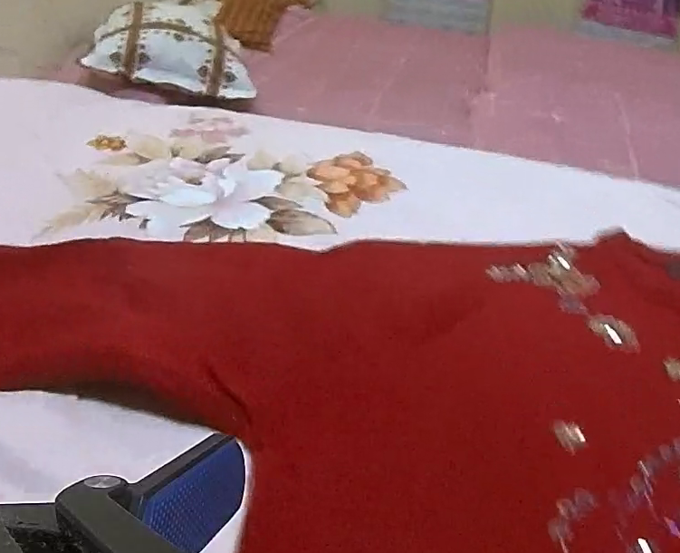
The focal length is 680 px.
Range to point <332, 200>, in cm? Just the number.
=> 46.5
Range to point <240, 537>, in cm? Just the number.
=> 23.5
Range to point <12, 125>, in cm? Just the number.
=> 53.7
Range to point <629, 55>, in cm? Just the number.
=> 173.9
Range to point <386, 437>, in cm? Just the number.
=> 27.9
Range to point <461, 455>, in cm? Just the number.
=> 27.3
